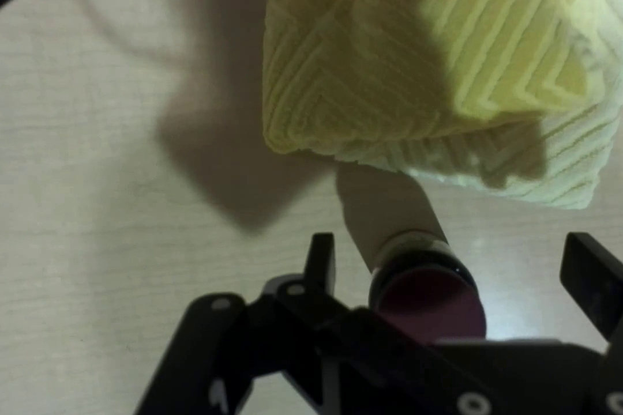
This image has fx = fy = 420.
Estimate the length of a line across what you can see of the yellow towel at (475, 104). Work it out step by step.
Physical size ≈ 17.5 cm
Edges: (263, 104), (622, 104)
Size in the image = 622 − 263 = 359 px
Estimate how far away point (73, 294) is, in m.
0.252
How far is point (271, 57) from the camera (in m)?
0.207
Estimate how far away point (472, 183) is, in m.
0.222
